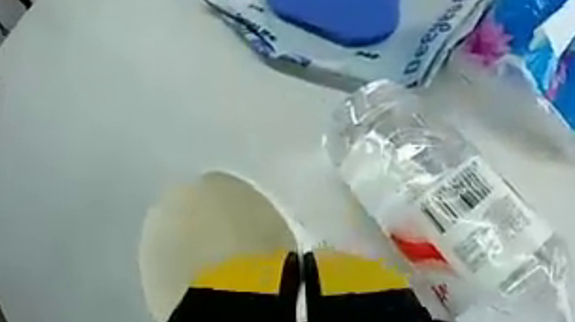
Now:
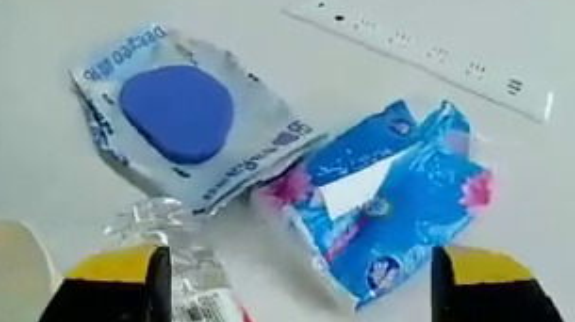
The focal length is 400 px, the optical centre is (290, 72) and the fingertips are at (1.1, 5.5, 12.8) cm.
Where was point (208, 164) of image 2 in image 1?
[392, 40]
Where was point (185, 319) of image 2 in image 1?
[454, 198]
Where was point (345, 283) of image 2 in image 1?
[572, 122]
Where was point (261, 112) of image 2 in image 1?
out of view
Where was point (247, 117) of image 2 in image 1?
out of view
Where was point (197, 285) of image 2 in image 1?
[449, 161]
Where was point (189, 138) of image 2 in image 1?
[363, 19]
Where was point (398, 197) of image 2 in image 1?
out of view
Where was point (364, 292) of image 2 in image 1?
out of view
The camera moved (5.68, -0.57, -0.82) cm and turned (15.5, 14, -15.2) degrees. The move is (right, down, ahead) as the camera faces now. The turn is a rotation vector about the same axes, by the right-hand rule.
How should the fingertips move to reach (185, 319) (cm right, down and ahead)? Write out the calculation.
Same point in image 1: (454, 198)
Lens distortion: too large to triangulate
Depth by eye ≈ 14.4 cm
Right of the camera ≈ -4.5 cm
Down from the camera ≈ 10.7 cm
Offset = (right, down, depth) - fingertips = (-4.5, 10.7, 14.4) - (1.1, 5.5, 12.8) = (-5.6, 5.2, 1.6) cm
If I closed now, would that point be between the fingertips? no
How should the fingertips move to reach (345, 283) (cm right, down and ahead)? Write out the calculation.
Same point in image 1: (572, 122)
Lens distortion: too large to triangulate
Depth by eye ≈ 18.6 cm
Right of the camera ≈ 2.9 cm
Down from the camera ≈ 11.0 cm
Offset = (right, down, depth) - fingertips = (2.9, 11.0, 18.6) - (1.1, 5.5, 12.8) = (1.8, 5.5, 5.8) cm
If I closed now, would that point be between the fingertips? no
